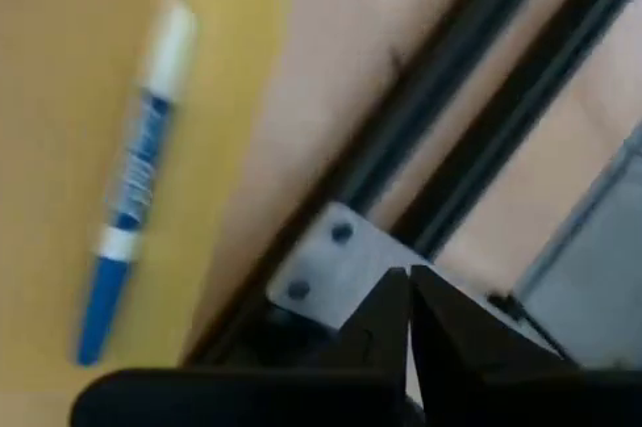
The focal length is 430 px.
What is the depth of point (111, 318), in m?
0.165
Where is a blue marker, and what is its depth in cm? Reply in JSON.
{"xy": [169, 55], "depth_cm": 14.8}
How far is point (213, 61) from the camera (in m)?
0.156
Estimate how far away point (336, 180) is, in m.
0.191
